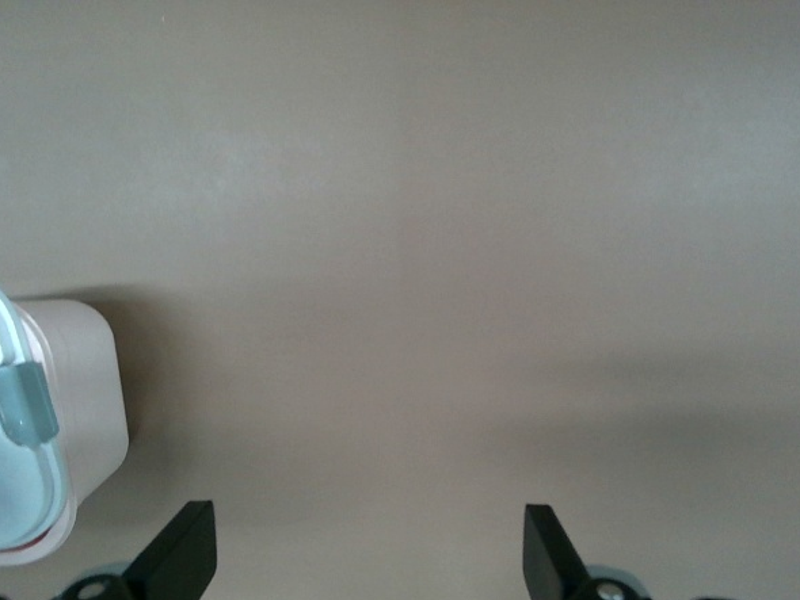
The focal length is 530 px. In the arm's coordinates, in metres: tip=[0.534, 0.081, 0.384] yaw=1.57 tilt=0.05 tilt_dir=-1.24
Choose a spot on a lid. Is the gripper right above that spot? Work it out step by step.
Lid: pixel (19, 467)
Where the gripper would land: (415, 335)
Error right in the image ≈ -0.312 m
Error up in the image ≈ -0.081 m
Image right, in the arm's axes = (cos(yaw), sin(yaw)) = (cos(1.57), sin(1.57)) = (0.001, 1.000)
Image up, in the arm's axes = (-sin(yaw), cos(yaw)) = (-1.000, 0.001)
Move = error right × image right + error up × image up = -0.312 × (0.001, 1.000) + (-0.081) × (-1.000, 0.001) = (0.081, -0.312) m
New position = tip + move = (0.534, 0.081) + (0.081, -0.312) = (0.615, -0.231) m
Distance to move = √(0.081² + (-0.312)²) = 0.322 m
Lined up (within 0.02 m)? 0.322 ≥ 0.02, so no
